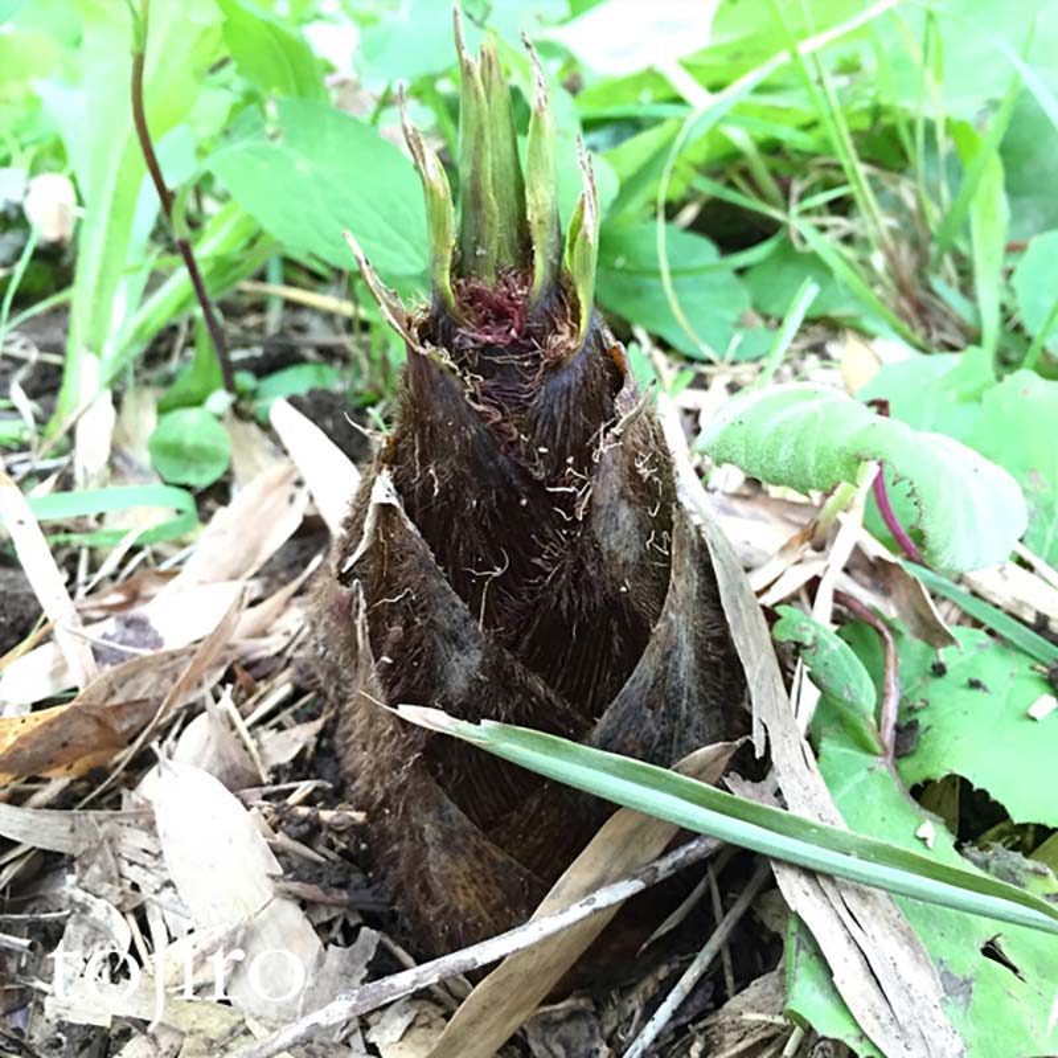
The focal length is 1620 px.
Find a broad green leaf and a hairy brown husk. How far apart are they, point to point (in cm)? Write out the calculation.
Broad green leaf: pixel (860, 435), depth ≈ 37.7 cm
Hairy brown husk: pixel (516, 605), depth ≈ 37.5 cm
Offset in the image plane ≈ 8.9 cm
Depth offset = 37.7 − 37.5 = 0.2 cm
Distance = √(offset in the image plane² + depth offset²) = √(8.9² + 0.2²) = 8.9 cm
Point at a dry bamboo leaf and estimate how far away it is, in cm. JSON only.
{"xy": [233, 889], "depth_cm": 42.7}
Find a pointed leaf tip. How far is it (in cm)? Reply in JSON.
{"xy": [542, 187], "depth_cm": 34.8}
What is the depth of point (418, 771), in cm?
38.8
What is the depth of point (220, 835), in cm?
43.8
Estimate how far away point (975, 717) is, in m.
0.424
